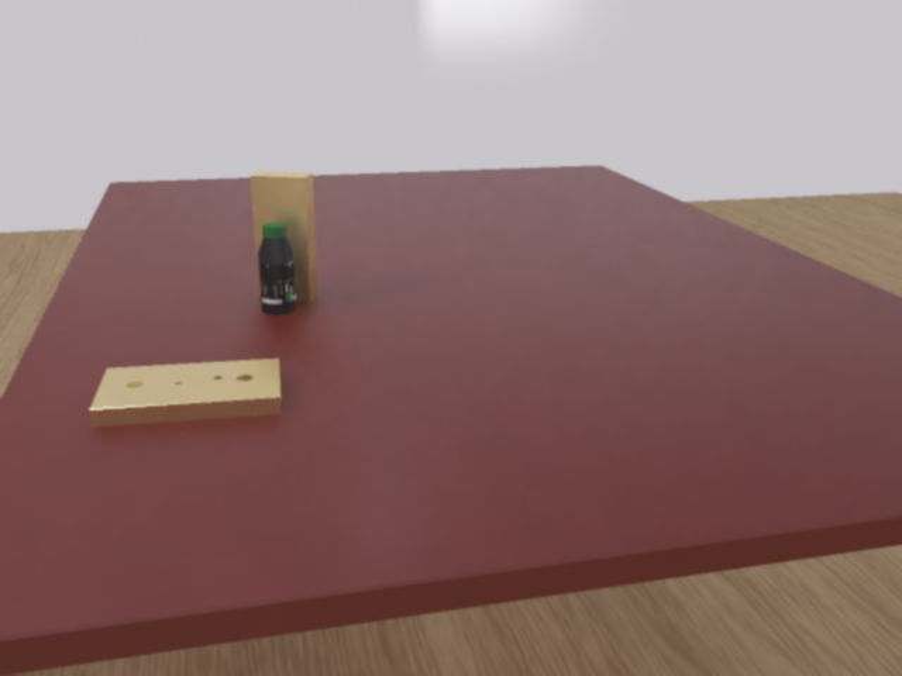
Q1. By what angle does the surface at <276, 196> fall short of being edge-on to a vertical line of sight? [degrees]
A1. 0

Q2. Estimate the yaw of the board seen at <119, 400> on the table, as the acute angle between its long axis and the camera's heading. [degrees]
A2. 79

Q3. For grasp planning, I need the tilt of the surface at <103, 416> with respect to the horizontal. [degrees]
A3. 88

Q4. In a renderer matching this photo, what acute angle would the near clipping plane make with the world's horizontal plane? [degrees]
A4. 70

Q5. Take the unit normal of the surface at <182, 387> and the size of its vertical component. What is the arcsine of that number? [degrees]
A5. 90

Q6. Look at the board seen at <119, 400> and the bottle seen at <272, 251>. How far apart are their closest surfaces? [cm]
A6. 19.6

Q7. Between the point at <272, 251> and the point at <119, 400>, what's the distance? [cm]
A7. 32.7

